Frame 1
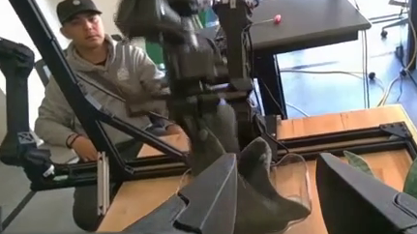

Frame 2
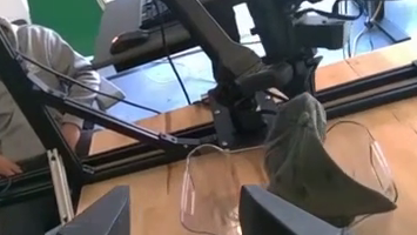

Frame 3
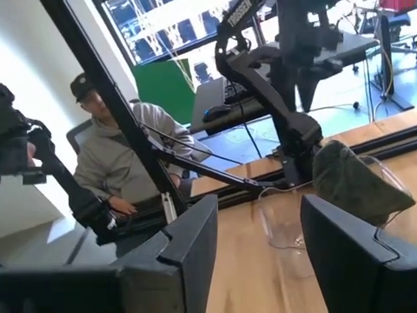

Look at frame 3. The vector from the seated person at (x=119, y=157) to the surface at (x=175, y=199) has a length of 0.8 meters.
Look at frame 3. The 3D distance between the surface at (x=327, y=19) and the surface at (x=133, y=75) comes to 3.6 meters.
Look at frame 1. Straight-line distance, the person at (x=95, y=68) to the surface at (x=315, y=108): 1.7 meters.
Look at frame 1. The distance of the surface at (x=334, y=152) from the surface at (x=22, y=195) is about 2.7 meters.
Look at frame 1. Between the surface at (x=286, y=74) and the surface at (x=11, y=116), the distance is 2.6 meters.
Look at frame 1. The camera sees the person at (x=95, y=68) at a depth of 1.6 meters.
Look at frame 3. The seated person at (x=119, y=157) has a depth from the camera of 1.5 meters.
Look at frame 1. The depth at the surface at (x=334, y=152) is 0.7 meters.
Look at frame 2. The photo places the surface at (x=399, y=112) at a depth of 0.7 meters.
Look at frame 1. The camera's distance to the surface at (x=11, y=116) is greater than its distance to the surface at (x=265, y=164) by 0.4 meters.
